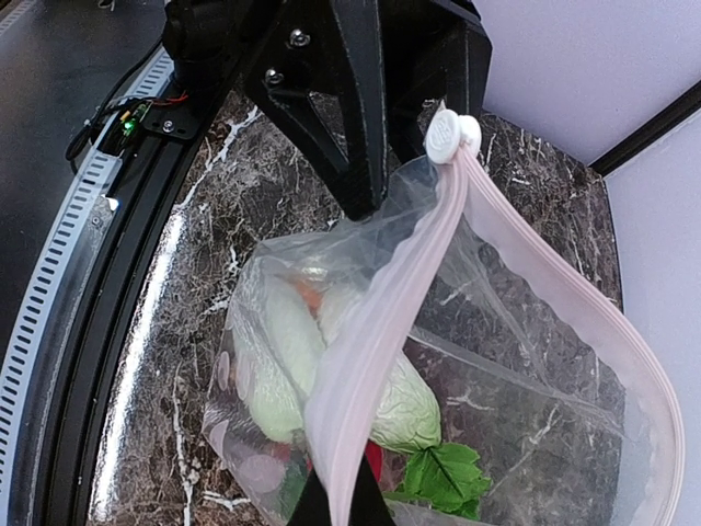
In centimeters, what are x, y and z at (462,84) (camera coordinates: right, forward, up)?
(4.4, 11.9, 6.4)

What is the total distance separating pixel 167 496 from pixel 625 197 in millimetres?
877

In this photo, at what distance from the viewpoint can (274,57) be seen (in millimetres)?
120

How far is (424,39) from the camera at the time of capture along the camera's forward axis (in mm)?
132

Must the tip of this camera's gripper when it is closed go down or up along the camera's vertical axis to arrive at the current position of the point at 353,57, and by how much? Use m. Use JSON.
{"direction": "up", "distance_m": 0.110}

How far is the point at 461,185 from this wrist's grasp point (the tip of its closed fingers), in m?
0.08

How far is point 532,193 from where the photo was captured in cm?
54.0

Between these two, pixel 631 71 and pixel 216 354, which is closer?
pixel 216 354

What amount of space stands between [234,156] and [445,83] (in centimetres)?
33.8

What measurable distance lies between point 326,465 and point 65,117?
0.51 metres

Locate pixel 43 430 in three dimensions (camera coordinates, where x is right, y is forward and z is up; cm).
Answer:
(-28.6, 25.8, -16.0)

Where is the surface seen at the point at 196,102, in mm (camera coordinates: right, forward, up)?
(-178, 413, 200)

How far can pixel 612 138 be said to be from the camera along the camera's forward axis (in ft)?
1.97

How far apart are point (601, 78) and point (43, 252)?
853 mm

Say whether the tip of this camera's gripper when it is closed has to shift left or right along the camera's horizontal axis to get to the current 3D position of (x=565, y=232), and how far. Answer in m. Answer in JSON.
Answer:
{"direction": "right", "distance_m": 0.367}

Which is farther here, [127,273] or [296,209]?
[296,209]

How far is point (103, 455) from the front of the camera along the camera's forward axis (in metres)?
0.27

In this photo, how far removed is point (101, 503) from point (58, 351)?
153mm

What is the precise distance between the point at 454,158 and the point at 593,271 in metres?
0.58

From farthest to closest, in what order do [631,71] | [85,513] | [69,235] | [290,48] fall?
1. [631,71]
2. [69,235]
3. [85,513]
4. [290,48]

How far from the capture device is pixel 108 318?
0.32m

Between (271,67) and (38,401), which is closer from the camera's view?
(271,67)

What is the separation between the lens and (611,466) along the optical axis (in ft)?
1.47

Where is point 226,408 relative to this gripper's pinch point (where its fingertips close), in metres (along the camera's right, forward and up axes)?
(-0.107, 0.229, -0.083)

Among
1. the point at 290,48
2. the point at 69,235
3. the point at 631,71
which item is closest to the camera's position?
the point at 290,48

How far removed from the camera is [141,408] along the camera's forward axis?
0.30 metres

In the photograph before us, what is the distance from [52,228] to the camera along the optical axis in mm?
322
